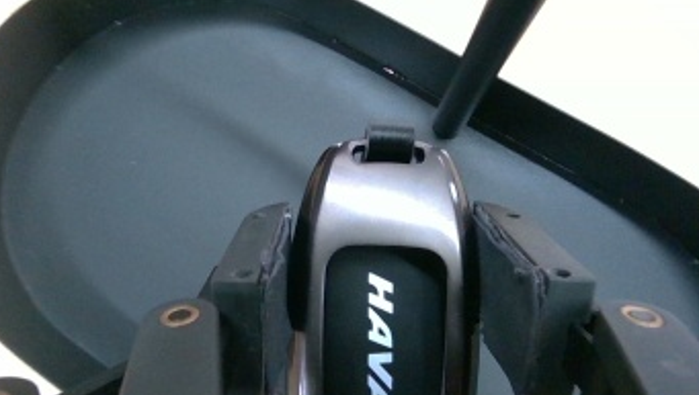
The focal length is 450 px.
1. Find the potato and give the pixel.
I can't see the potato here.
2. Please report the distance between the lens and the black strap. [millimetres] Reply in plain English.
About 115 mm.
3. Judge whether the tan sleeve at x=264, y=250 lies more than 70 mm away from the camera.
I don't see a tan sleeve.
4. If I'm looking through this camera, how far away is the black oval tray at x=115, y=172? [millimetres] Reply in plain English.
Looks like 173 mm.
